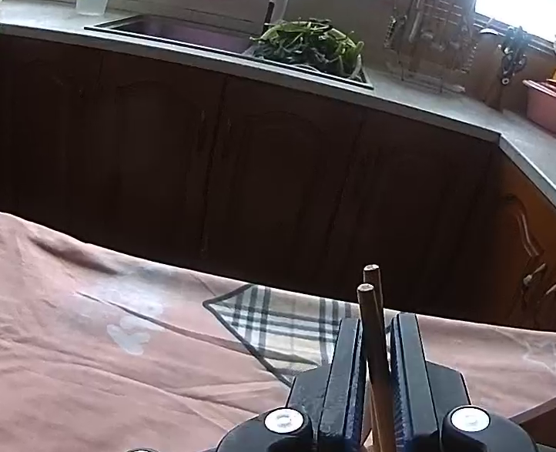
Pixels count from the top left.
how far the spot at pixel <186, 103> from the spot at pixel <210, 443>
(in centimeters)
Estimated: 98.0 cm.
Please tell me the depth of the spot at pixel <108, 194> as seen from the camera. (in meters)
The spot at pixel <108, 194> sits about 1.291 m away.
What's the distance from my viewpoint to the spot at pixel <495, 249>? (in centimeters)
Close to 101.8 cm.
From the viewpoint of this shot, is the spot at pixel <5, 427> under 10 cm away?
No.
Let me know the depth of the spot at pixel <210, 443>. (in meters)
Approximately 0.296 m.
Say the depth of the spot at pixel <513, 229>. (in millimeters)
About 949 mm.
